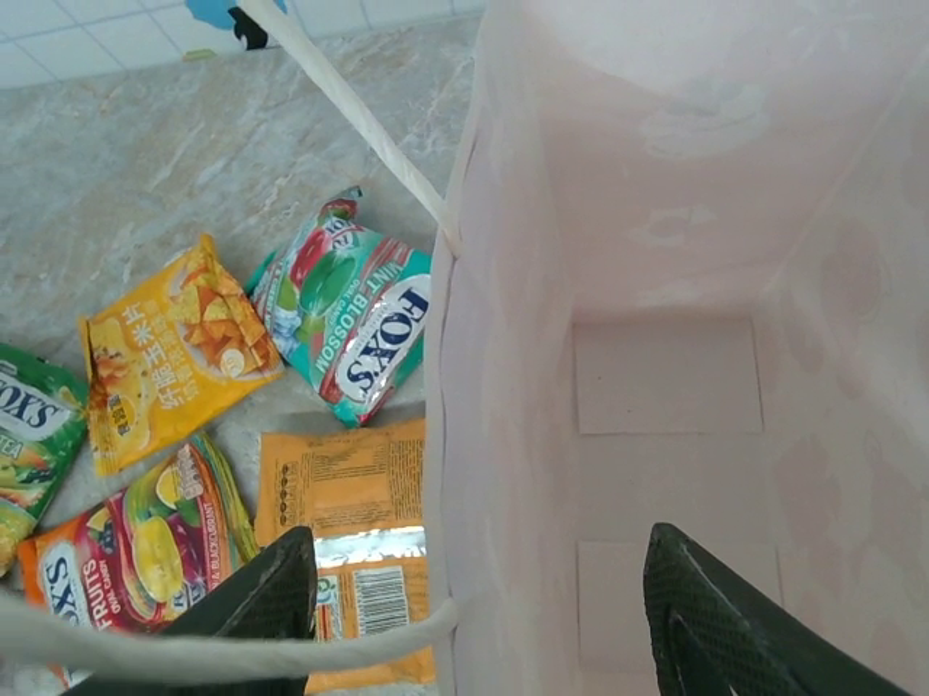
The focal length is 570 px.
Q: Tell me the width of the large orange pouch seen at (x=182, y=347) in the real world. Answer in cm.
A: 14.0 cm.
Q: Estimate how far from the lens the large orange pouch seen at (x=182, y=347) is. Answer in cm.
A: 41.1 cm.
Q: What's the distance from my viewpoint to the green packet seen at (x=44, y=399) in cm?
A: 42.5 cm.
